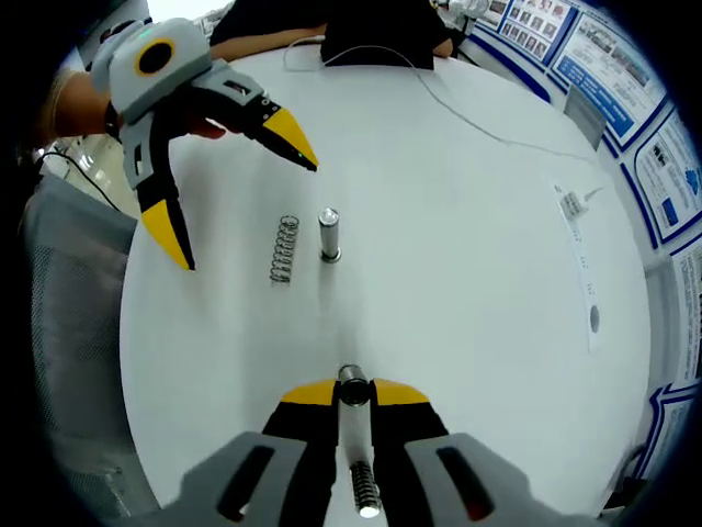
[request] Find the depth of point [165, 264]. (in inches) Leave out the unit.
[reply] 6.5
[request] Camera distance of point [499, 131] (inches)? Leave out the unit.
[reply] 10.8
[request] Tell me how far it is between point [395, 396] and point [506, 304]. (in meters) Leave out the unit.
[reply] 0.161
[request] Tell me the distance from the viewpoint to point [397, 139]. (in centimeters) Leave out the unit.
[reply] 23.3
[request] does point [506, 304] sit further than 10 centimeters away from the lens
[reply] Yes
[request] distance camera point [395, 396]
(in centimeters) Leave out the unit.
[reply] 8.5
